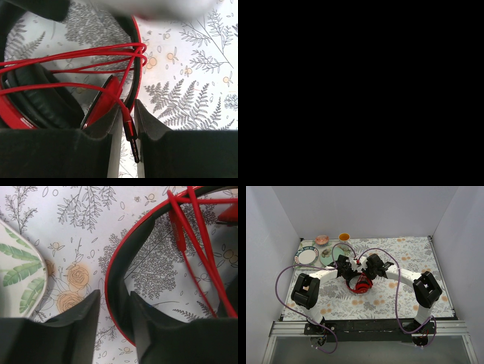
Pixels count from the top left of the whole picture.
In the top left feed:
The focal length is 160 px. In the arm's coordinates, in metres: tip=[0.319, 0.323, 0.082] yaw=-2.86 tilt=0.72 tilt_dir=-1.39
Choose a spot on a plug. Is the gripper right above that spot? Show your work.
Plug: pixel (133, 143)
Where the gripper would land: (125, 89)
Error right in the image ≈ 0.001 m
Error up in the image ≈ -0.023 m
Image right, in the arm's axes = (cos(yaw), sin(yaw)) = (cos(-2.86), sin(-2.86)) = (-0.961, -0.278)
Image up, in the arm's axes = (-sin(yaw), cos(yaw)) = (0.278, -0.961)
Move = error right · image right + error up · image up = 0.001 · (-0.961, -0.278) + (-0.023) · (0.278, -0.961) = (-0.007, 0.022) m
Target = tip + move = (0.319, 0.323) + (-0.007, 0.022) = (0.312, 0.345) m
Distance to move = √((-0.007)² + 0.022²) = 0.023 m
Lined up (within 0.02 m)? 0.023 ≥ 0.02, so no
